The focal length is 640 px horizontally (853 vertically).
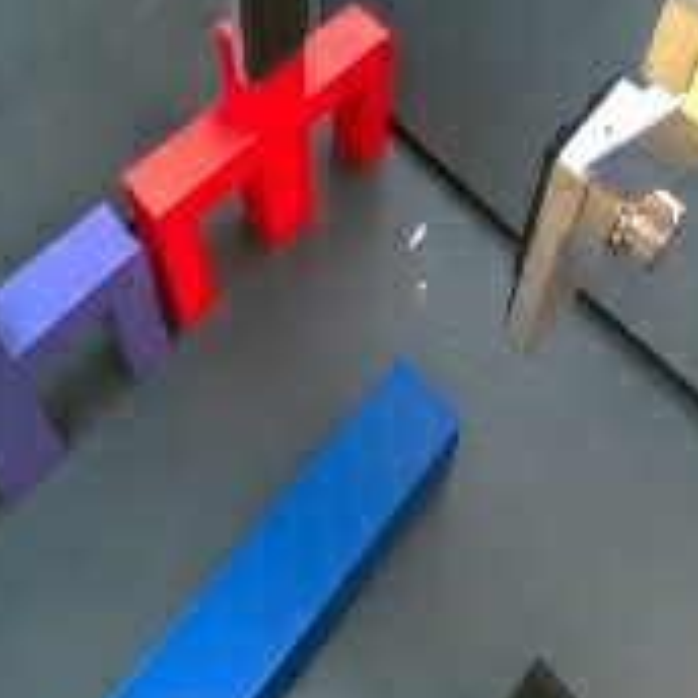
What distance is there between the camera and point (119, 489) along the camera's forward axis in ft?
1.009

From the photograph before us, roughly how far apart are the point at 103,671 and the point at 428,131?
0.294m

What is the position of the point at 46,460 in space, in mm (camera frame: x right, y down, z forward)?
(-144, 40, 304)

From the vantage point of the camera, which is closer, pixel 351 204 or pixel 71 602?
pixel 71 602

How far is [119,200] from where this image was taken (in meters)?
0.372

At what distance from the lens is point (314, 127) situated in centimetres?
41.2

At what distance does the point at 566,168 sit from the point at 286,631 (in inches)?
7.11

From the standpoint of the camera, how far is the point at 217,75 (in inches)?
15.57

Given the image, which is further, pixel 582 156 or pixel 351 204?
pixel 351 204

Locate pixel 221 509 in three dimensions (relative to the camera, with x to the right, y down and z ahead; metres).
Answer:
(-0.060, 0.056, 0.303)

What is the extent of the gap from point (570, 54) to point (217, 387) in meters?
0.232

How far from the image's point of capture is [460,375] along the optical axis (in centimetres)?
33.4

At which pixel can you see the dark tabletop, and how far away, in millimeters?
(651, 541), 297 millimeters

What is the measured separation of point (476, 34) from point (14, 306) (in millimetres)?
274

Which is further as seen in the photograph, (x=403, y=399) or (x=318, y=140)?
(x=318, y=140)

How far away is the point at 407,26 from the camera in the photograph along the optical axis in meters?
0.408

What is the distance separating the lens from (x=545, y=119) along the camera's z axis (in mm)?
354

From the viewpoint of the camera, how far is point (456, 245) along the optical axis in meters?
0.370
